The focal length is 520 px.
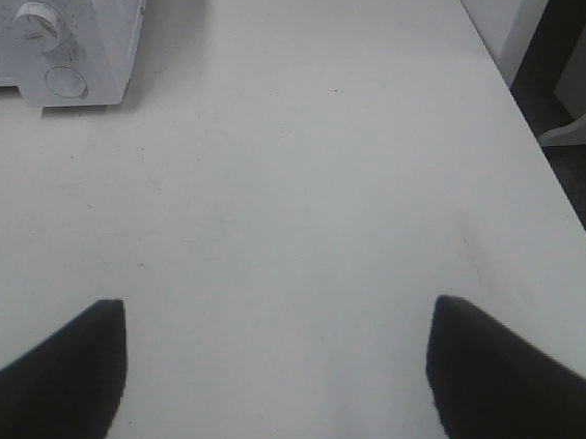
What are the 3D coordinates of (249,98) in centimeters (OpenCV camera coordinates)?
(-4.6, -12.7, 54.0)

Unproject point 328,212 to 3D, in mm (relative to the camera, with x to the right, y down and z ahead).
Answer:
(31, -6, 450)

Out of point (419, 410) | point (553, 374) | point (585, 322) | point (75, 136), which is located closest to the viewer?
point (553, 374)

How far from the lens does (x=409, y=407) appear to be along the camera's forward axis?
0.353 m

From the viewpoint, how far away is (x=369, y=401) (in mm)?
354

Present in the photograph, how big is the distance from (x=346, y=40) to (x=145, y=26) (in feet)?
0.798

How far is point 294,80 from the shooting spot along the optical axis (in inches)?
22.10

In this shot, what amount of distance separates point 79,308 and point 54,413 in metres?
0.334

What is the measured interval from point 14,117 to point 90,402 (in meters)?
0.504

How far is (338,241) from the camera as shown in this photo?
432 mm

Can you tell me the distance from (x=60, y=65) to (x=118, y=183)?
120mm

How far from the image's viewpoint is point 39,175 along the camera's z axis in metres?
0.472

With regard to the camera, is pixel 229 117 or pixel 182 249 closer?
pixel 182 249

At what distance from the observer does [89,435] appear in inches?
3.90

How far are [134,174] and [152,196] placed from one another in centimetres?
3.4

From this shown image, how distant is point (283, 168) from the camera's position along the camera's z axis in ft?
1.579

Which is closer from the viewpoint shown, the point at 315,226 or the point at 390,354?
the point at 390,354

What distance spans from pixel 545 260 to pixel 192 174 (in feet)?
1.009

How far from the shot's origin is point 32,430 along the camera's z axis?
0.076 meters

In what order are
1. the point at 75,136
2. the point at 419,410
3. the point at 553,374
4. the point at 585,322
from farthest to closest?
the point at 75,136 → the point at 585,322 → the point at 419,410 → the point at 553,374

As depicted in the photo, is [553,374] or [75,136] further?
[75,136]

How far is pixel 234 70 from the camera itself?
0.569 meters

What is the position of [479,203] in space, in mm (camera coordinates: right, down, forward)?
(163, -14, 462)
